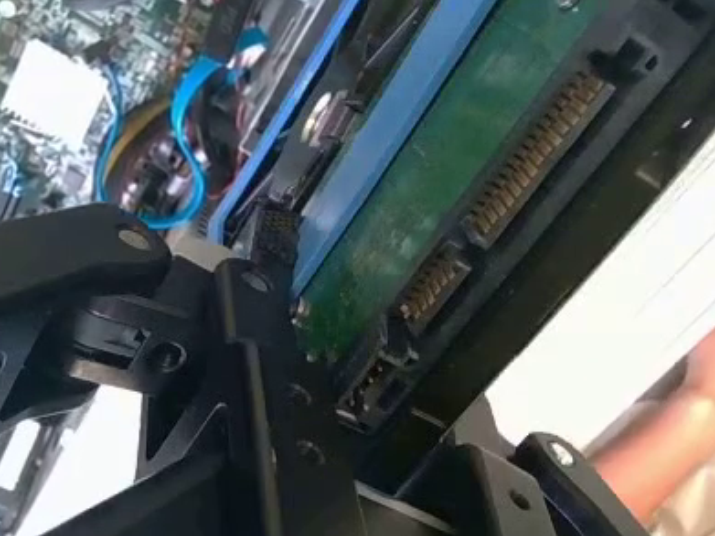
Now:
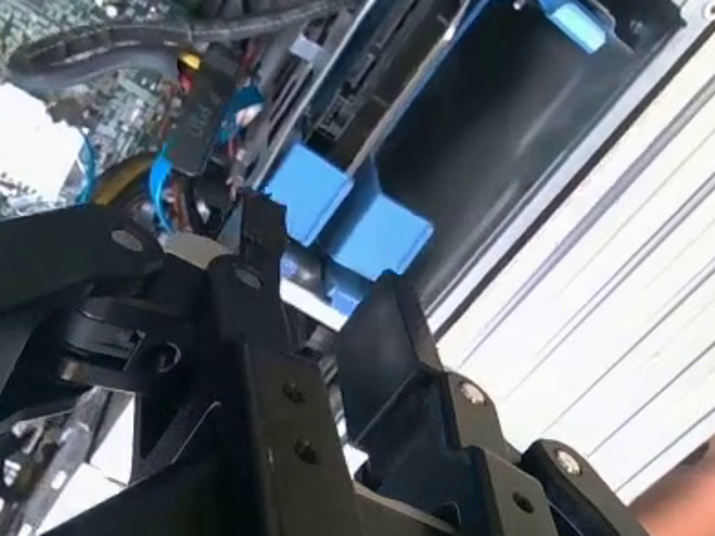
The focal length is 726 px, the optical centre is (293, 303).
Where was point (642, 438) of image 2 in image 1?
[618, 358]
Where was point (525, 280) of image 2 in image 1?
hidden
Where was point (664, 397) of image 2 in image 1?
[636, 319]
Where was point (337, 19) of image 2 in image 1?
out of view
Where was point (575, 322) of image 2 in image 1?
hidden
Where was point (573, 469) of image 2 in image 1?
on the gripper
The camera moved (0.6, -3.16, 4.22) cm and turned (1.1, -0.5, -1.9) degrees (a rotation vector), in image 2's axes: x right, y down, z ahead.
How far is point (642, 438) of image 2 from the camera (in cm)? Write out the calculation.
Same point in image 1: (618, 358)
Lens distortion: small
With the camera's turn undone = (618, 358) rotated by (-1.1, 0.5, 1.9) degrees = (624, 383)
Parallax in y = 383 - 438 = -55 px
Pixels from centre = 383 - 303 = 80 px
Depth = (focal length * move down - pixels from centre * move ahead) / parallax = (726 * (-3.16) - 80 * 4.22) / (-55) = (-2294.16 - 337.6) / (-55) = -2631.76 / (-55) = 47.9 cm
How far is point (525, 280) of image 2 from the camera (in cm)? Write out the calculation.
Same point in image 1: hidden, so can't triangulate
Depth: about 41.4 cm
